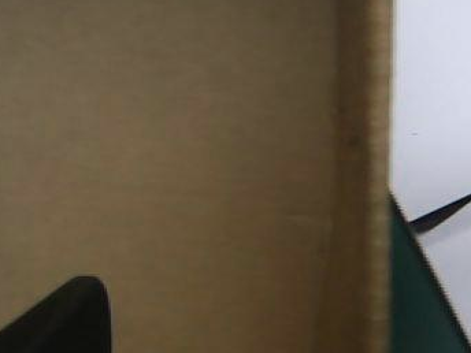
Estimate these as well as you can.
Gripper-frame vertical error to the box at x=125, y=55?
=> 2.2 centimeters up
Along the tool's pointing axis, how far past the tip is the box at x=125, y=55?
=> 12.5 centimeters
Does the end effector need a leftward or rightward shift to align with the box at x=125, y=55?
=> left
